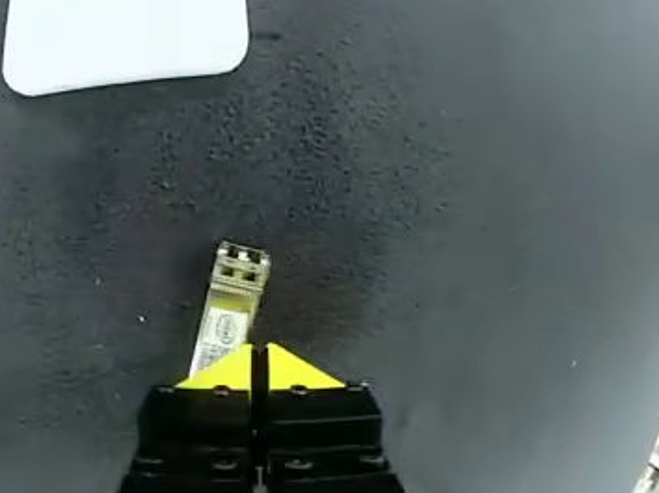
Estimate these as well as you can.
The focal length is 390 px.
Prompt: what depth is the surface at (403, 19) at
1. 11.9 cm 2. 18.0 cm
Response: 1. 11.9 cm

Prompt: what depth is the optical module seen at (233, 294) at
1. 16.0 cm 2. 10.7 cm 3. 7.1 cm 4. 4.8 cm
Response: 2. 10.7 cm

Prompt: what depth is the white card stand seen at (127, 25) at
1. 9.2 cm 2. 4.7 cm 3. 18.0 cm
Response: 1. 9.2 cm

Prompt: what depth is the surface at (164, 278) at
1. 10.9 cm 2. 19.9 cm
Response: 1. 10.9 cm

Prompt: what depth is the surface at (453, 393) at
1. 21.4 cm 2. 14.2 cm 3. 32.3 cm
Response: 2. 14.2 cm

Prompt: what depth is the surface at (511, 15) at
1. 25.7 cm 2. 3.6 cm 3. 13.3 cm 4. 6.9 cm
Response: 3. 13.3 cm

